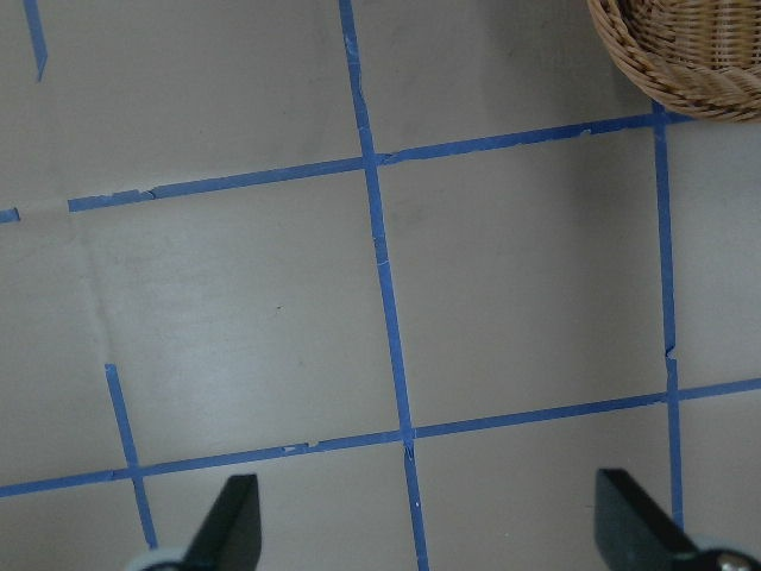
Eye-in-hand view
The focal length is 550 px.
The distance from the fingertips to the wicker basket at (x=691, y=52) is 42 centimetres.
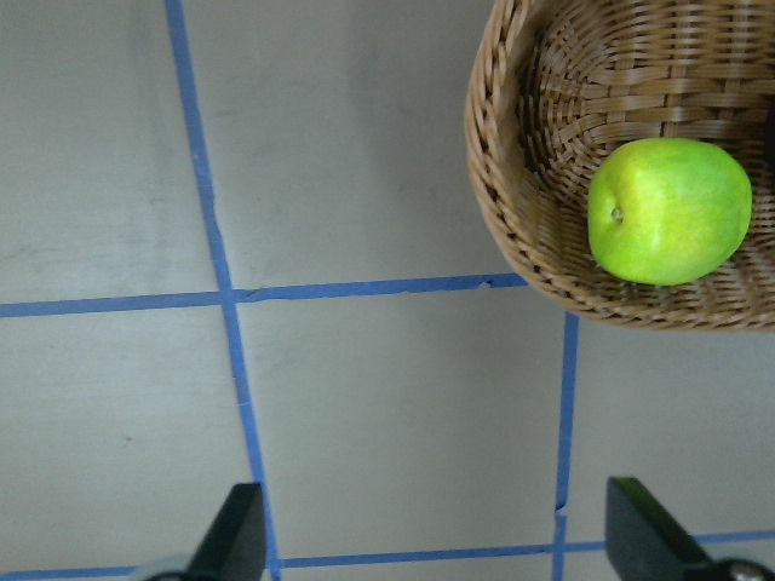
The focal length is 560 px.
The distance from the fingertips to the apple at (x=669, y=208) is 21 centimetres.
